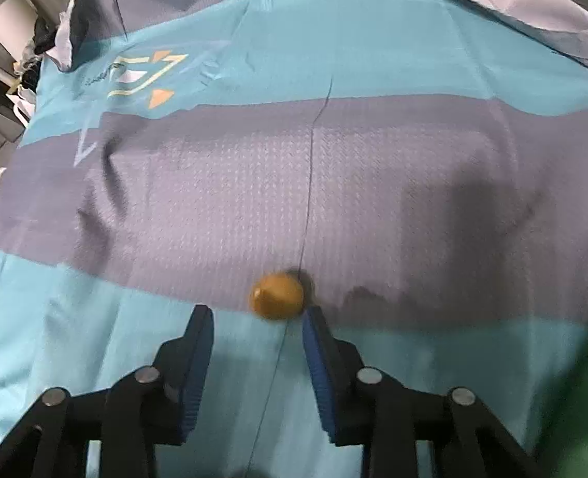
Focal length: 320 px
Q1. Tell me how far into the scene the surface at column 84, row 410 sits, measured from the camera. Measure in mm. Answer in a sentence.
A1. In camera coordinates, the surface at column 84, row 410 has a depth of 59 millimeters.

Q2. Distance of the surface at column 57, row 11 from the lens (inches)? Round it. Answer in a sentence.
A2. The camera is separated from the surface at column 57, row 11 by 26 inches.

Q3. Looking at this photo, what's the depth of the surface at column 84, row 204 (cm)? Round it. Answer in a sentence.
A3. From the lens, the surface at column 84, row 204 is about 20 centimeters away.

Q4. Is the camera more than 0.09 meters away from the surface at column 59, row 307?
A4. Yes

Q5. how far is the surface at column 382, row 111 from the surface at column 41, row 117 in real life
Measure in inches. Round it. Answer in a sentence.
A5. Going straight from the surface at column 41, row 117 to the surface at column 382, row 111 covers 20 inches.

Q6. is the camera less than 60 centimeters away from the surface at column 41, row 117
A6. Yes

